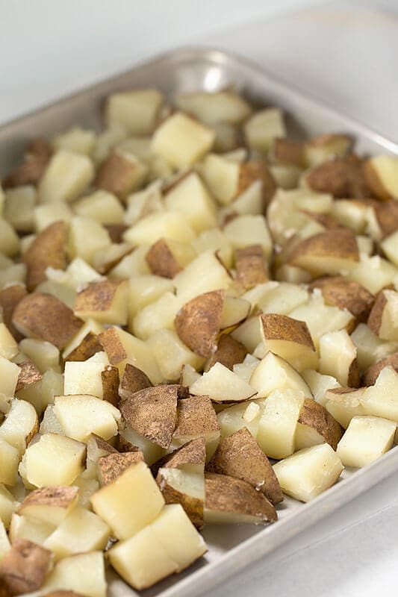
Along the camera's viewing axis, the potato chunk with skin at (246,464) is 51.4 cm out.
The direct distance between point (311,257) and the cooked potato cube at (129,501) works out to 17.3 cm.
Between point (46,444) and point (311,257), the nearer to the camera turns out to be point (46,444).
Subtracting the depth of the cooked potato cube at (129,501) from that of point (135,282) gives 12.2 cm.
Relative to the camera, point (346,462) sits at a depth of 52.8 cm.
